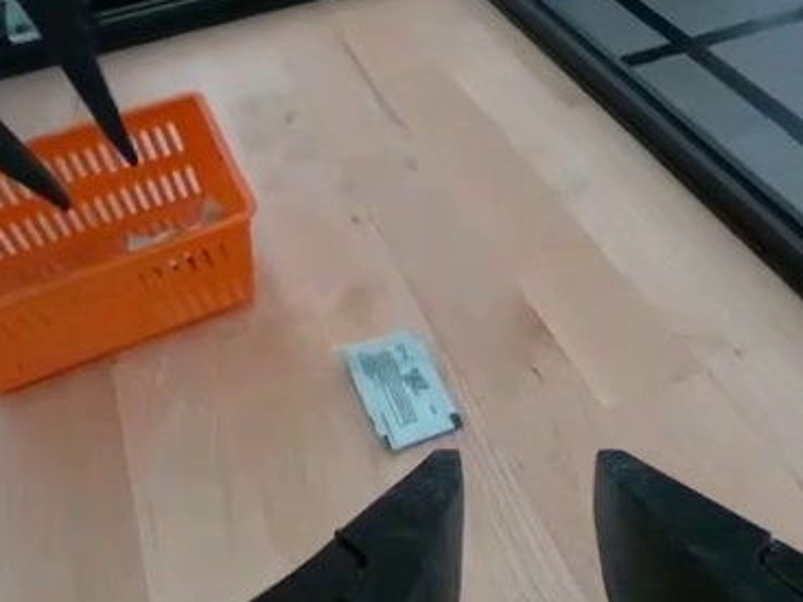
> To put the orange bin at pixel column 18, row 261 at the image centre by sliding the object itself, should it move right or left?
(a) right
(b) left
a
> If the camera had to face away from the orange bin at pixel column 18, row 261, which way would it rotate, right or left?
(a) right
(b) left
a
